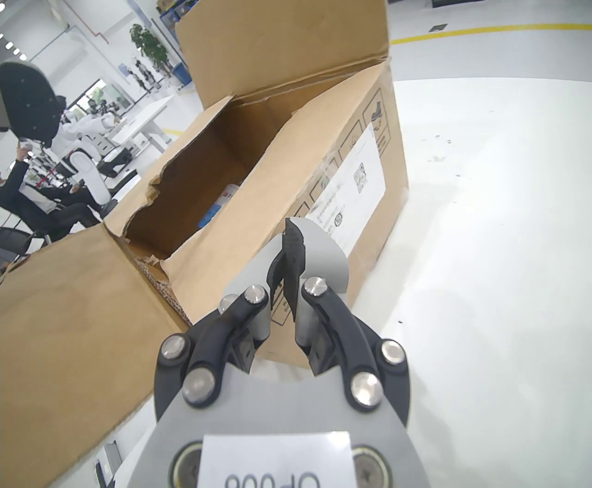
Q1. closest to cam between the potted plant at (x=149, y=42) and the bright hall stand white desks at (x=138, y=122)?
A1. bright hall stand white desks

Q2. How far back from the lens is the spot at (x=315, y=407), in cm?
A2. 5.5

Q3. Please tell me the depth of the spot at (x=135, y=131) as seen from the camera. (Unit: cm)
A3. 166.7

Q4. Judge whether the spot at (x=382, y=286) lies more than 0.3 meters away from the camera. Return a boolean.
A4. false

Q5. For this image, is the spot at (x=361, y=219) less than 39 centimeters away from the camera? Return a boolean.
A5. true

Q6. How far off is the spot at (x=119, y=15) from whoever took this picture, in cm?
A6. 418.3

